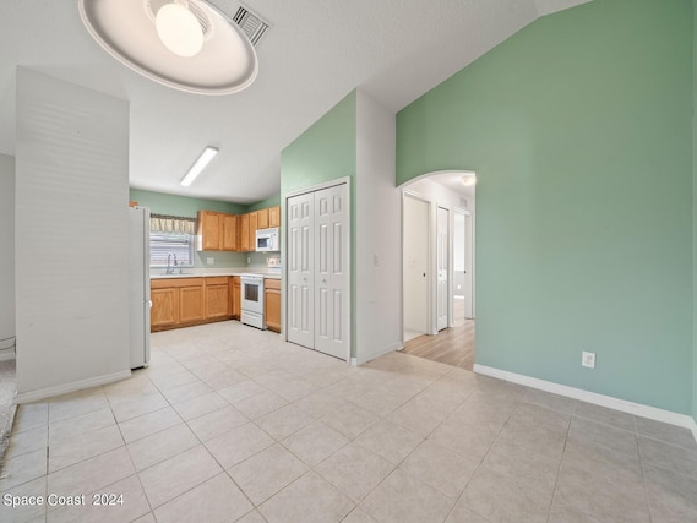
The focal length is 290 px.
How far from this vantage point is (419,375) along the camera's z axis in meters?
3.02

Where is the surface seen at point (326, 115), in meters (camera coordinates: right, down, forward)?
(-0.28, -1.85, 3.63)

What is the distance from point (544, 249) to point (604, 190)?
2.11 feet

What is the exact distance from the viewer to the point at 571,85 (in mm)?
2592

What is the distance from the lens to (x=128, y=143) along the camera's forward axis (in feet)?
9.43

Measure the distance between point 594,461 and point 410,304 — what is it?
317 centimetres

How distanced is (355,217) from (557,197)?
1.96 m

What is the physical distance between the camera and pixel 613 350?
2.40 metres

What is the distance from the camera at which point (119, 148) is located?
9.35 ft

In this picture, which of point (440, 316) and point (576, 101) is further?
point (440, 316)

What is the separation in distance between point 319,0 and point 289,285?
3.15 metres

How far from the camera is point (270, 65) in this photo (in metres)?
2.80

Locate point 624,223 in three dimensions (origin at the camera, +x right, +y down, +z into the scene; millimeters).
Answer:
(2261, -311, 2365)

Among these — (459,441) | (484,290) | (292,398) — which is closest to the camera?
(459,441)

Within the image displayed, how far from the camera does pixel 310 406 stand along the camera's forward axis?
2.39 meters

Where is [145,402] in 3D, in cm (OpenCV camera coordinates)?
(-174, 121, 244)

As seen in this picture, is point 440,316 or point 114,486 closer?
point 114,486

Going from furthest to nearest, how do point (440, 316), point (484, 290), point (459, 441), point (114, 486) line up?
point (440, 316) > point (484, 290) > point (459, 441) > point (114, 486)

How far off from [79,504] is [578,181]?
4050mm

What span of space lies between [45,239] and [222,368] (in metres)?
1.99

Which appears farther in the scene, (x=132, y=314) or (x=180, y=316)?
(x=180, y=316)

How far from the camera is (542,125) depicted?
2.73 meters

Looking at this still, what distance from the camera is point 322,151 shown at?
3676 mm
